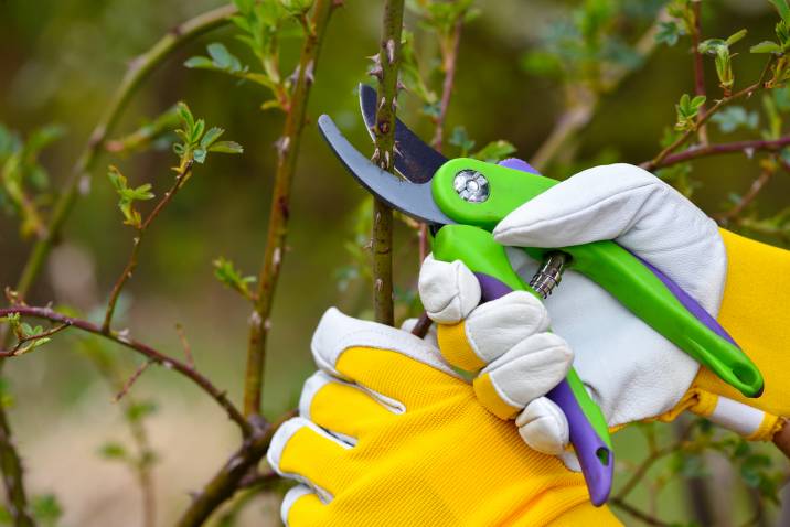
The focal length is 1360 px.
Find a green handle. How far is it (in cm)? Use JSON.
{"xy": [605, 270], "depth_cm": 54.1}
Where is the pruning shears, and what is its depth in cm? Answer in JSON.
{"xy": [606, 264], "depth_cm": 53.9}
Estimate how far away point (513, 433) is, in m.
0.54
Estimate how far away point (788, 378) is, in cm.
56.1
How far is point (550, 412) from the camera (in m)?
0.51
